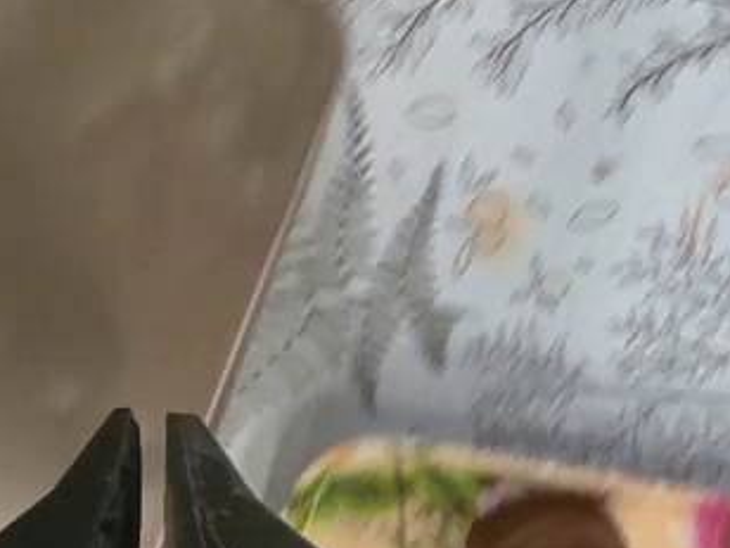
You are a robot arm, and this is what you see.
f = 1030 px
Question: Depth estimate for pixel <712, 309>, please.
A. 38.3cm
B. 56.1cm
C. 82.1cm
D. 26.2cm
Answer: D

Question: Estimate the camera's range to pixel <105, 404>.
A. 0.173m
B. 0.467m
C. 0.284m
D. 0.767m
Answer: A

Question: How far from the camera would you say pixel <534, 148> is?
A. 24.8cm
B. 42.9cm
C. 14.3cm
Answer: A

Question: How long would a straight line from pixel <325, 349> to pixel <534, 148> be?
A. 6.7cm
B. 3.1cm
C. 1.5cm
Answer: A

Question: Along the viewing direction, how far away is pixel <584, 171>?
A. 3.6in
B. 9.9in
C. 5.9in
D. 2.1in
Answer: B

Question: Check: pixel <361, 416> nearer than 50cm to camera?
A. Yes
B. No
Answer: A

